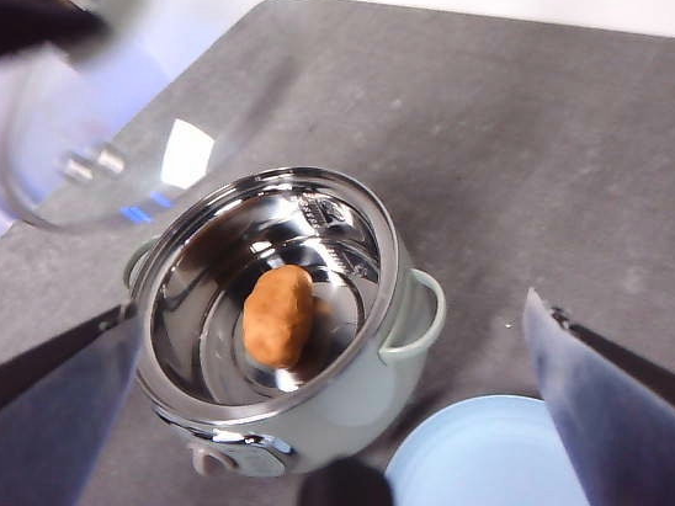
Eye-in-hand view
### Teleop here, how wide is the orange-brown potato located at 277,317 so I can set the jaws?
I'd say 6.1 cm.

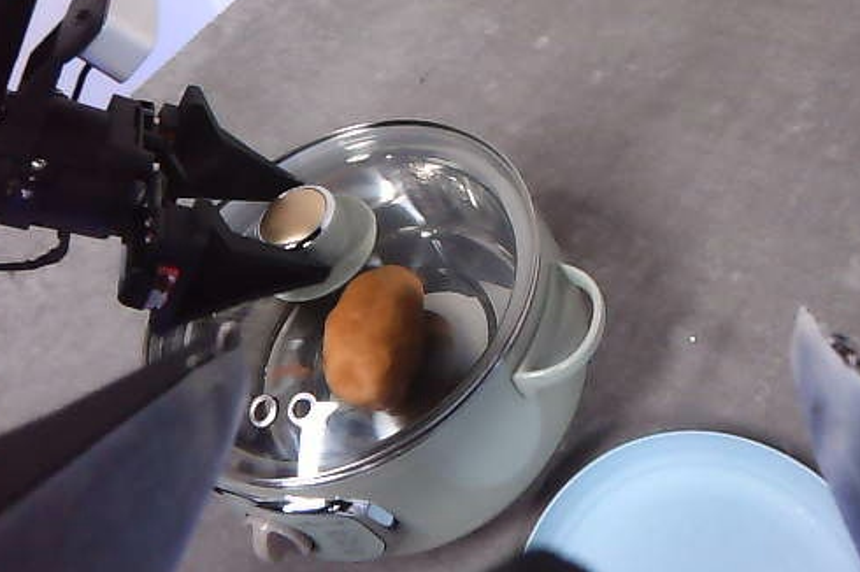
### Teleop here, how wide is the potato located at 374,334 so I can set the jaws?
I'd say 6.3 cm.

